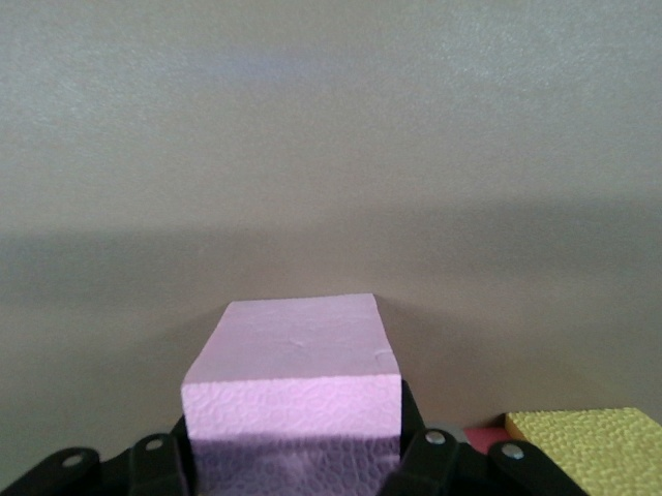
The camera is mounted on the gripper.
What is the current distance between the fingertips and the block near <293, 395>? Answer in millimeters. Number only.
57
